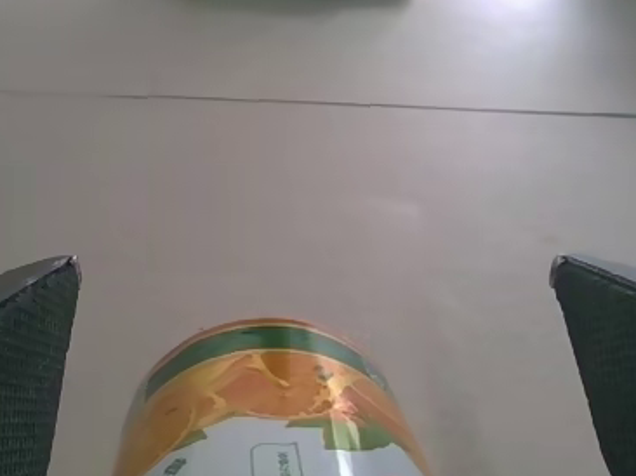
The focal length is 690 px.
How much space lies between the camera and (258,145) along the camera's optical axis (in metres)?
0.270

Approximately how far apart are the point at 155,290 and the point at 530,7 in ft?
0.985

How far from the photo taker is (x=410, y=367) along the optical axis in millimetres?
195

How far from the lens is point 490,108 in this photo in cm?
31.1

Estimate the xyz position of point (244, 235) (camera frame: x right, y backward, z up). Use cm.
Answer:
(-2.5, -22.9, 0.1)

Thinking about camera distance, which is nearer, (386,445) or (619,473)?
(619,473)

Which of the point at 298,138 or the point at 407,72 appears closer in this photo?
the point at 298,138

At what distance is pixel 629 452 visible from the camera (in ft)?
0.279

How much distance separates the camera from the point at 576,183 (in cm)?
27.4

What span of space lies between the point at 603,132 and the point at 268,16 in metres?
0.171

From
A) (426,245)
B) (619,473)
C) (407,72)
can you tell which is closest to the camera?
(619,473)

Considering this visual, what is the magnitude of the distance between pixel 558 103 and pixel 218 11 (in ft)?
0.567

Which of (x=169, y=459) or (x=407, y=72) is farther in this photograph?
(x=407, y=72)

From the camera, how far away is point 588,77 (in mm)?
345

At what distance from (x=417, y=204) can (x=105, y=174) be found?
113 millimetres

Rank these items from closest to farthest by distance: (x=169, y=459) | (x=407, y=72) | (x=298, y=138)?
(x=169, y=459) < (x=298, y=138) < (x=407, y=72)

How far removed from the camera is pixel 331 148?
27.4 centimetres

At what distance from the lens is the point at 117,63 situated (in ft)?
0.999

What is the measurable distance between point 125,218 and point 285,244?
0.179 feet

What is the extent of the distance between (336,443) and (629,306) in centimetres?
5.2

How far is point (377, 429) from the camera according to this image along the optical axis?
12.4 cm

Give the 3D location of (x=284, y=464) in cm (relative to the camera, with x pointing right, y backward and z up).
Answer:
(-0.5, -10.7, -3.6)

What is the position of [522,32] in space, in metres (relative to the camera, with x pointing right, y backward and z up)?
(0.108, -0.376, 0.109)
